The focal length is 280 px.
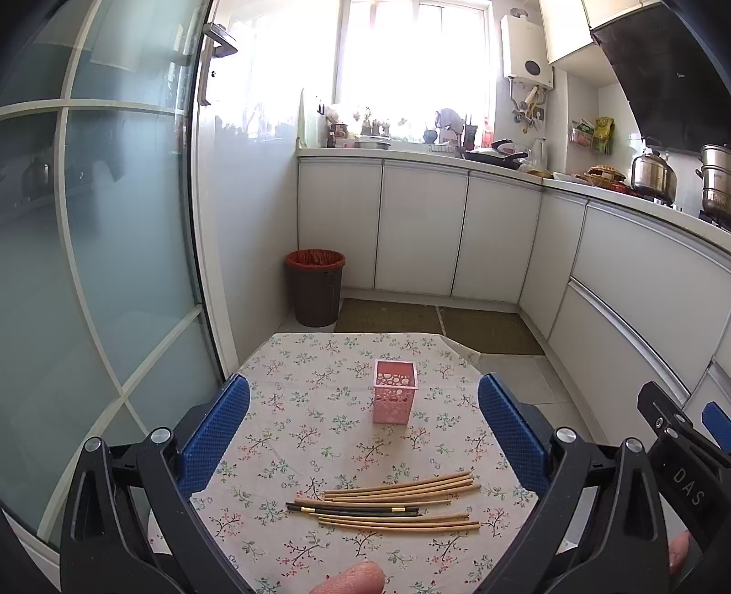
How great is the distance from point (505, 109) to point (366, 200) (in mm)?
1220

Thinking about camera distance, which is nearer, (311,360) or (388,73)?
(311,360)

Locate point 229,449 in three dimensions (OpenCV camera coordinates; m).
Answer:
(-0.240, 0.264, 0.402)

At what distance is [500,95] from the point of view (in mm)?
1339

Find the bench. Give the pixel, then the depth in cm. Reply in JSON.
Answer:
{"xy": [292, 365], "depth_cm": 63.3}

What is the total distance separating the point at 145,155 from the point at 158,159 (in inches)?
1.24

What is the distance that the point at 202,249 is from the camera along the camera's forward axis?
0.453 metres

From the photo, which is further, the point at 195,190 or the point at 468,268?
the point at 468,268

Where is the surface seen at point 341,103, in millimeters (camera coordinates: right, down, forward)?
(-158, -1308, 1561)

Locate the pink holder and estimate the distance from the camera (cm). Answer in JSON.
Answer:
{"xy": [394, 397], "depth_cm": 46.2}

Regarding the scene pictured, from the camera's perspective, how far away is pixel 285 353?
66.8 centimetres

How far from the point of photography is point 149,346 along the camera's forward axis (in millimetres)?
343

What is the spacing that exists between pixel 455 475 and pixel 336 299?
98.2cm

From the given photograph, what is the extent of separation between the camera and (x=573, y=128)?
3.593ft

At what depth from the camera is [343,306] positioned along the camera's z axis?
1442 millimetres

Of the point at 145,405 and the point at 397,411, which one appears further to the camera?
the point at 397,411

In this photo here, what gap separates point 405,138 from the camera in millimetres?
1624

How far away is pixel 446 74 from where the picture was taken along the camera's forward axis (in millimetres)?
1421

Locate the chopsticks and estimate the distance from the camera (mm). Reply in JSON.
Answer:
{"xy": [389, 502], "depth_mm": 344}

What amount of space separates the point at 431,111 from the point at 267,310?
1.611 metres
